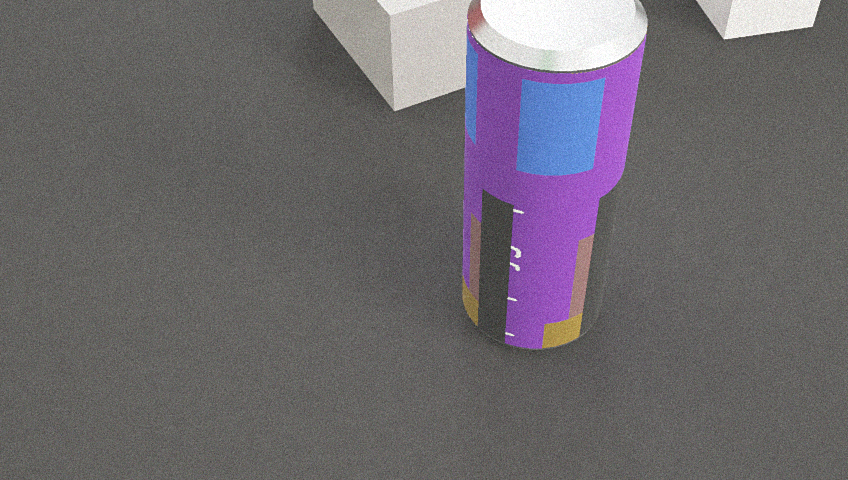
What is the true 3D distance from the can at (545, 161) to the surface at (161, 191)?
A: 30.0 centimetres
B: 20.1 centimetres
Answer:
B
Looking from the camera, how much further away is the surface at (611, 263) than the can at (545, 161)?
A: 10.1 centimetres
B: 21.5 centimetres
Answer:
A
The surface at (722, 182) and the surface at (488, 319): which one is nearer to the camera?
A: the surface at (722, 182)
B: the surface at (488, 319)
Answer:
B
